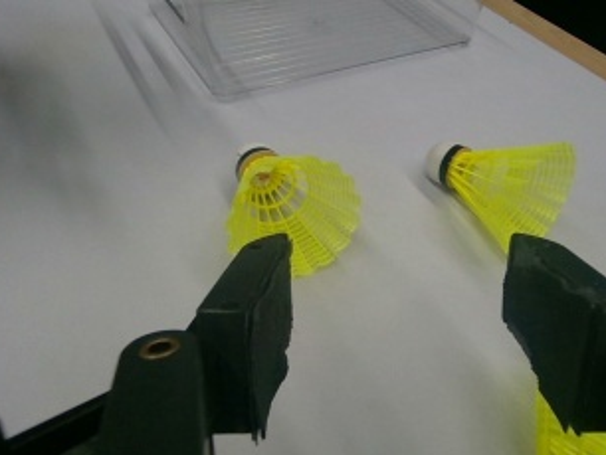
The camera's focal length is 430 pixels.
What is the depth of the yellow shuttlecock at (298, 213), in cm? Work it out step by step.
Physical span ≈ 6.1 cm
Edge pixels: (234, 199), (355, 226)
Apparent span = √((355 - 234)² + (226 - 199)²) = 124 px
Depth = focal length × physical span / apparent span = 430 × 6.1 / 124 = 21.2 cm
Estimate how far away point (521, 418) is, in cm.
18.3
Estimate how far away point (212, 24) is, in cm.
26.2
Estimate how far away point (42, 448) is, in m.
0.058
